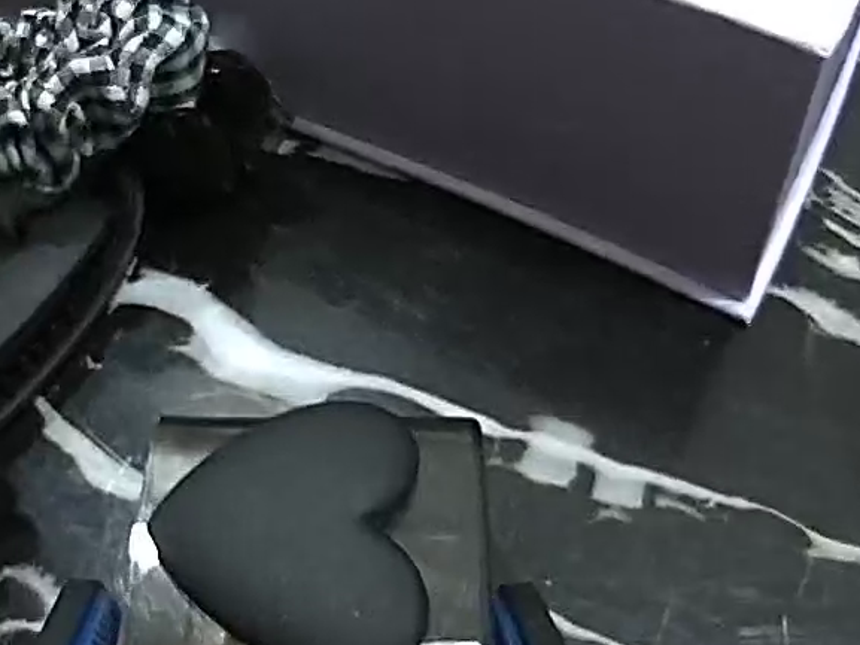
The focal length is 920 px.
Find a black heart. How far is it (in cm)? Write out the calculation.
Location: (273, 544)
Endpoints: (158, 552), (388, 537)
Apparent size = √((388 − 158)² + (552 − 537)²) = 230 px
Real size ≈ 2.6 cm
Distance = focal length × real size ÷ apparent size = 920 × 2.6 ÷ 230 = 10.4 cm
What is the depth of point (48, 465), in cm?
15.4
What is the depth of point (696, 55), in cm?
12.7
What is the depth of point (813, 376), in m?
0.148
